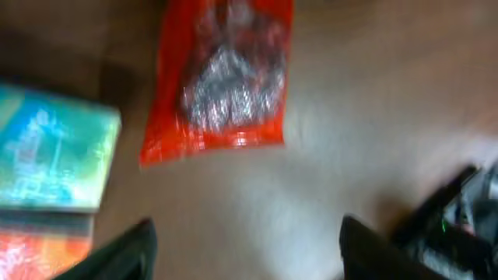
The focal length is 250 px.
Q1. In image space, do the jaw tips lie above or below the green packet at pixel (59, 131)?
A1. The jaw tips appear below the green packet at pixel (59, 131) in the camera image.

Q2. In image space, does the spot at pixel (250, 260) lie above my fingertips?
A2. No.

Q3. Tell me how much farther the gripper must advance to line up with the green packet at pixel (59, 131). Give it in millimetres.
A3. 44 millimetres in the pointing direction.

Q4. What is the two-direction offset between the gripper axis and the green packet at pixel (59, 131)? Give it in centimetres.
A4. It's 9.5 centimetres to the left and 2.1 centimetres up in the gripper's frame.

